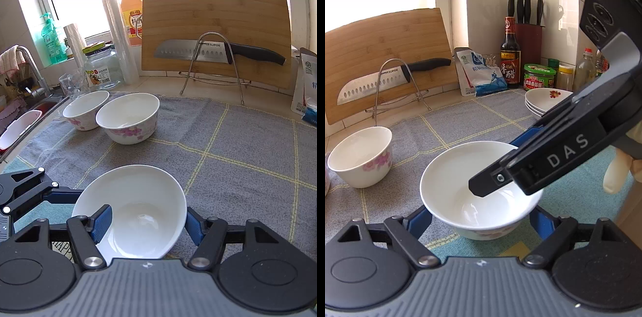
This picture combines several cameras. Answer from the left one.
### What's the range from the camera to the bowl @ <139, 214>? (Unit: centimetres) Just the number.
16.3

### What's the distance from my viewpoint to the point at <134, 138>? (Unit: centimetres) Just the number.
28.7

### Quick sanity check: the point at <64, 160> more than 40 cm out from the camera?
No.

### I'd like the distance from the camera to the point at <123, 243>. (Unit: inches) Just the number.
5.8

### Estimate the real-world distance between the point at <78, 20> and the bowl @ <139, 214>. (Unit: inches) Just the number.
36.5

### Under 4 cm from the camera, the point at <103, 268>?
No.

